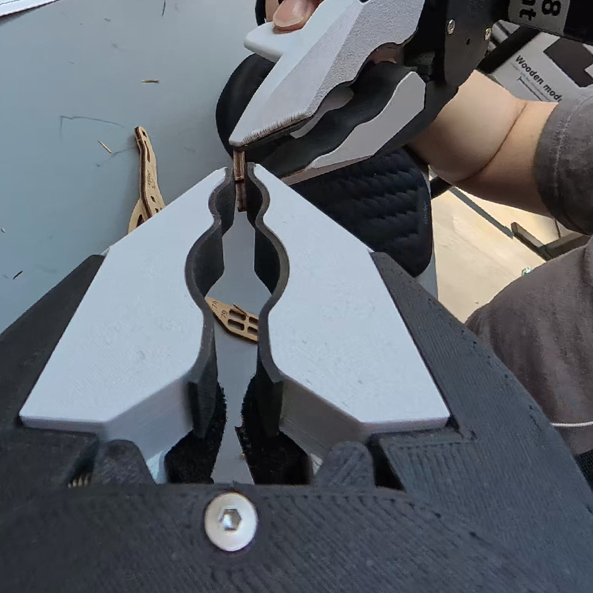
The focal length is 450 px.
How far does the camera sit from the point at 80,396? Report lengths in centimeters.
6.9cm.
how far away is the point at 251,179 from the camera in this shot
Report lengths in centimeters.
11.9cm.
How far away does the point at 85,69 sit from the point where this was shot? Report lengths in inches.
7.9in.
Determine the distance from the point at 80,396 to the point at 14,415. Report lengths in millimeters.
9mm.
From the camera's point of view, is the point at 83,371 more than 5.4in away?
No.
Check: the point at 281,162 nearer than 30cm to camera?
Yes.
